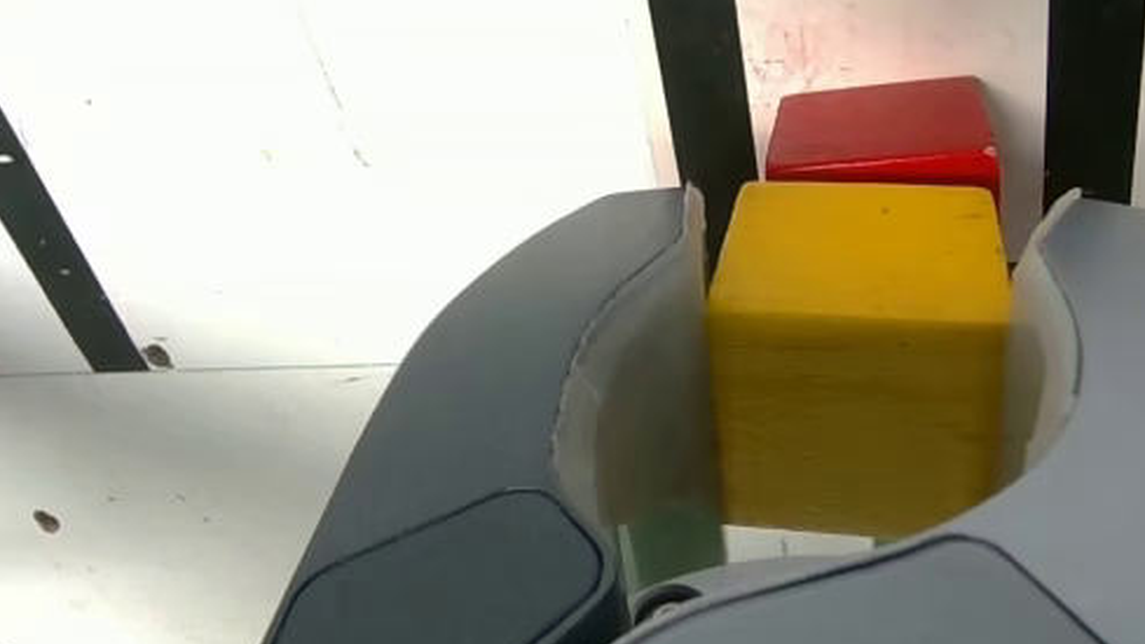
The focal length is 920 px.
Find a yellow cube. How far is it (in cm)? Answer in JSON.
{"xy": [858, 293], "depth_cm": 11.9}
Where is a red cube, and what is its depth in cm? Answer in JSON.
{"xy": [904, 129], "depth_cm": 16.6}
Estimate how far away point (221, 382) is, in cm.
26.6
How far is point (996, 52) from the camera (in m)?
0.184
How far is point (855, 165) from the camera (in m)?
0.158
